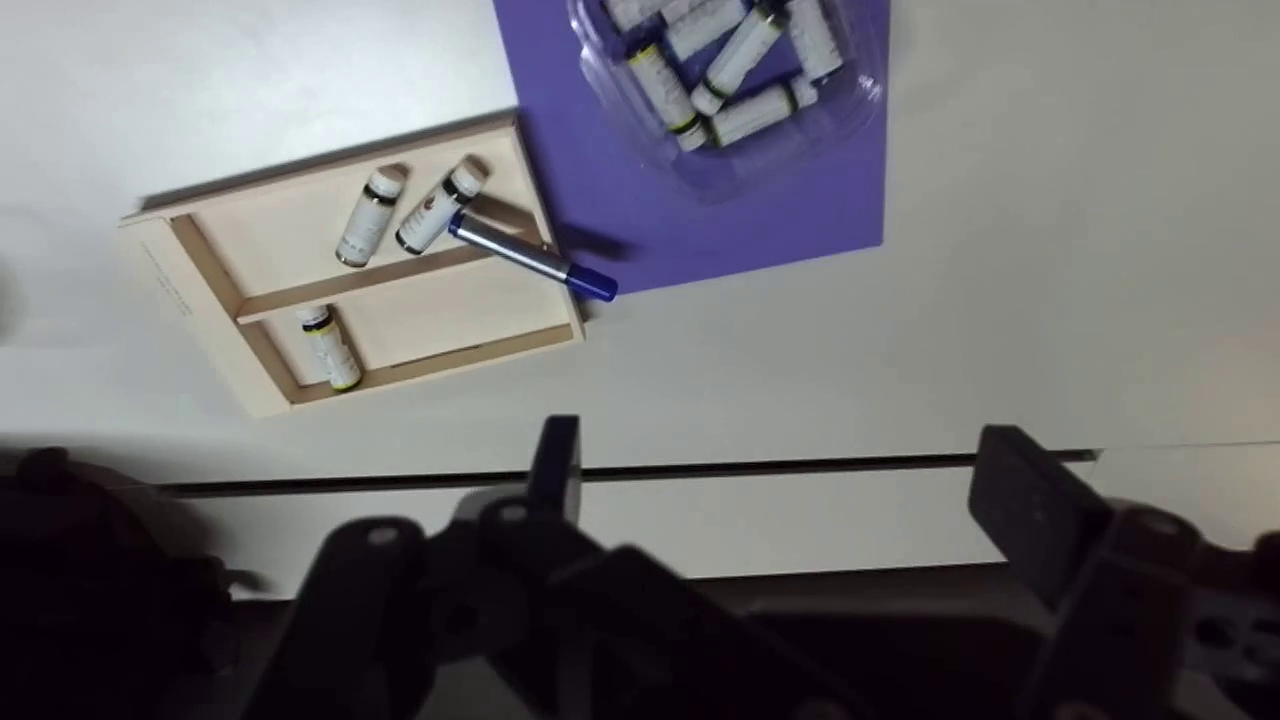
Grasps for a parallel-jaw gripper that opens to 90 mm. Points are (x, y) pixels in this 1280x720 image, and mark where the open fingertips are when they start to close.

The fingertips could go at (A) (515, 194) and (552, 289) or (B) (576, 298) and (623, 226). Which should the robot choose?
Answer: A

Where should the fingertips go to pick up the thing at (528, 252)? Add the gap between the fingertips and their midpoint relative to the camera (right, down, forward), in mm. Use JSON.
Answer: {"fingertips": [[468, 254], [515, 195]], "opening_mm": 61, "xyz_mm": [-113, -102, 543]}

